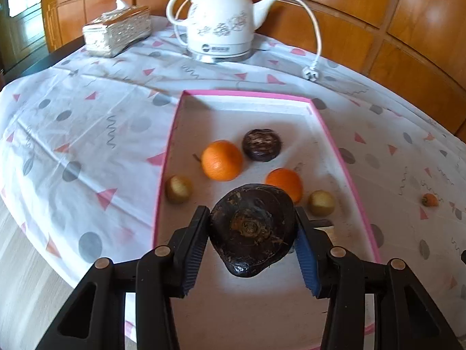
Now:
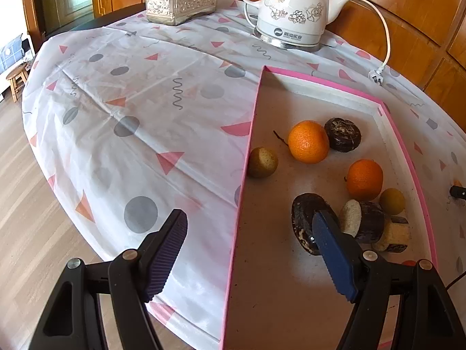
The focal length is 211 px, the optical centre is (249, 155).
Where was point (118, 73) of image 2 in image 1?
[63, 119]
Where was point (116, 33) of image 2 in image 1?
[61, 74]
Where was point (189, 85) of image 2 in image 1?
[121, 122]
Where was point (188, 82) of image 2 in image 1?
[120, 118]
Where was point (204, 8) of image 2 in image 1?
[139, 34]
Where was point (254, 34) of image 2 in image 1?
[186, 52]
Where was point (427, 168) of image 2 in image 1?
[372, 157]
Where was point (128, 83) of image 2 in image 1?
[70, 128]
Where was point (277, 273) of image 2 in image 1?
[202, 287]
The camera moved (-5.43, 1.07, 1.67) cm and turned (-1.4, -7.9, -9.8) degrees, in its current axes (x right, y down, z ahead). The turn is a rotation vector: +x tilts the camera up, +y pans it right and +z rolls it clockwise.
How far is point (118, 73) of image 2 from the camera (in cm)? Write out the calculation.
Match in image 1: (63, 119)
Lens distortion: too large to triangulate
Depth ≈ 25.8 cm
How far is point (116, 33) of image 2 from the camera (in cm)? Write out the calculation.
Match in image 1: (61, 74)
Lens distortion: too large to triangulate
Depth ≈ 36.2 cm
